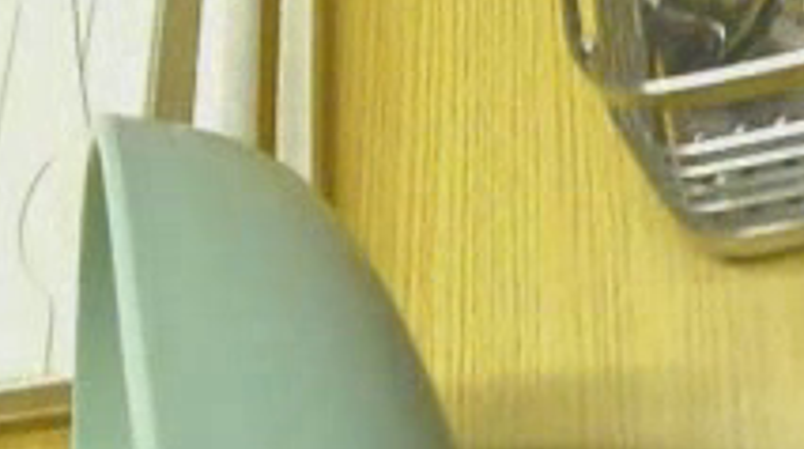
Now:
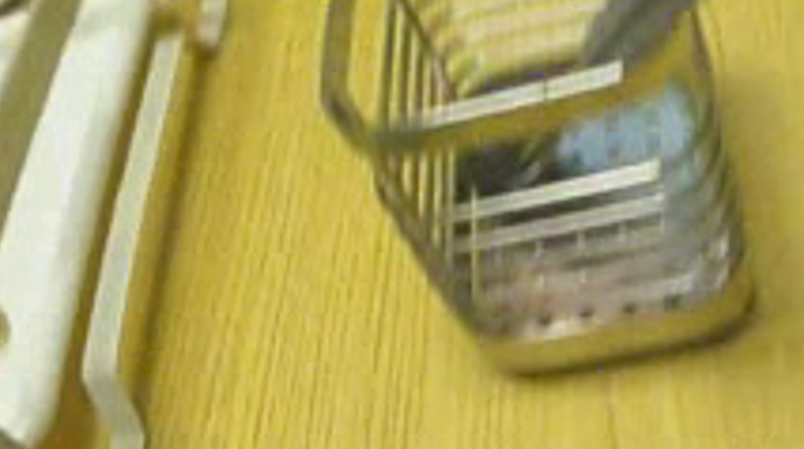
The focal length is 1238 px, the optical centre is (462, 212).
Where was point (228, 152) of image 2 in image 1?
[375, 10]
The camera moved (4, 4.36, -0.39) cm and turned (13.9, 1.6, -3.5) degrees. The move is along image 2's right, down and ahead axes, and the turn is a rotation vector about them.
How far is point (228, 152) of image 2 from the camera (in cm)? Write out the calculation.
Same point in image 1: (375, 10)
Lens distortion: too large to triangulate
Depth: about 39.9 cm
